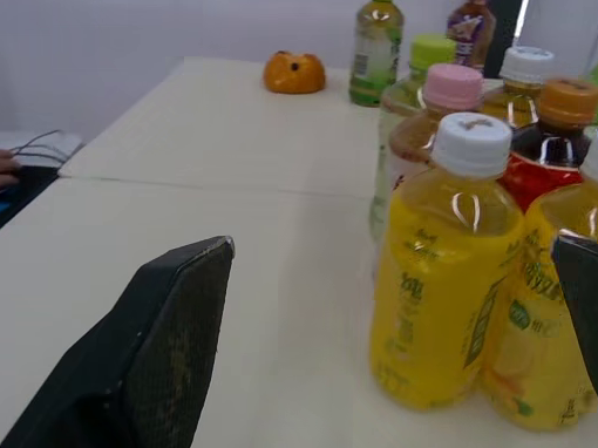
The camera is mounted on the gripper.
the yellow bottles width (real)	5.8 cm
